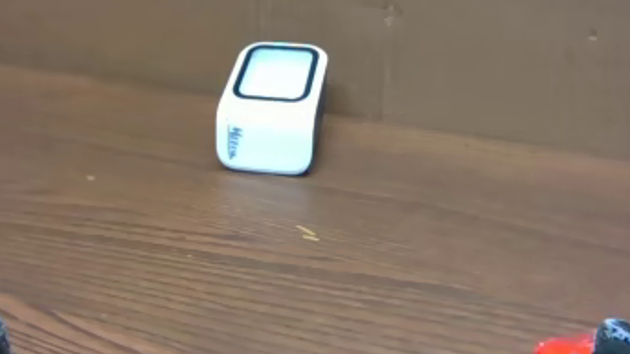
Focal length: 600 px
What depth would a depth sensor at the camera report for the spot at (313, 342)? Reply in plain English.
36.5 centimetres or so.
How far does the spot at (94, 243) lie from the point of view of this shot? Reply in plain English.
It's roughly 45.0 centimetres from the lens.
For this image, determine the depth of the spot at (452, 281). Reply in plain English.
That's 41.9 centimetres.
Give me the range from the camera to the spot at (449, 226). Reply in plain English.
It's about 48.0 centimetres away.
